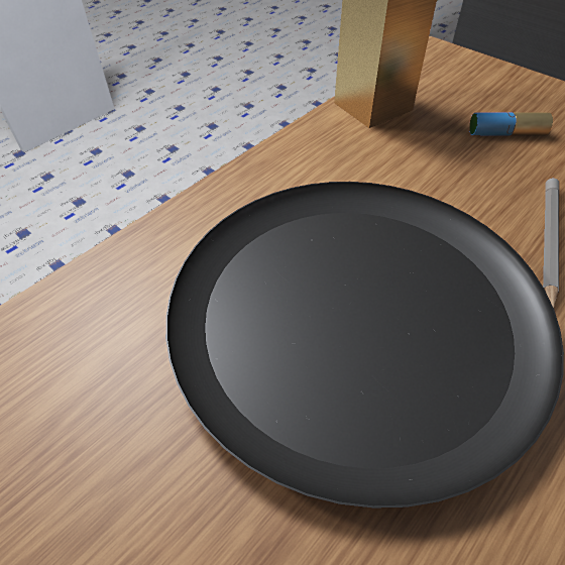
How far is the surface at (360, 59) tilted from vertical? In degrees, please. 0
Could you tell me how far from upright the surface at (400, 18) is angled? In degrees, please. 0
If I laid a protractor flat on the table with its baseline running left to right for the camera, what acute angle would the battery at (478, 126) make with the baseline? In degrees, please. 1
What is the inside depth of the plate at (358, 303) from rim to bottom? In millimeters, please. 13
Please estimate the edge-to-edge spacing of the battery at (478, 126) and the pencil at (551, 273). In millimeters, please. 69
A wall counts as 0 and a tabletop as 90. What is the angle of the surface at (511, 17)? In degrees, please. 0
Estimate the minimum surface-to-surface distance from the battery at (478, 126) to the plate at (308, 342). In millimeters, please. 122
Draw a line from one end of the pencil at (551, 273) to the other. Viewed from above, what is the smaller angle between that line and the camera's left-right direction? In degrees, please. 70
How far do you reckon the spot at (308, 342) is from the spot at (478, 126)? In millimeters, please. 286
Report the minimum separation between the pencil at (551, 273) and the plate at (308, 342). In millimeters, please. 10
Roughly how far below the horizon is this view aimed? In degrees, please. 50
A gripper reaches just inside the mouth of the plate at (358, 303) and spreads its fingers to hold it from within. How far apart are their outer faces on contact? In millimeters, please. 249
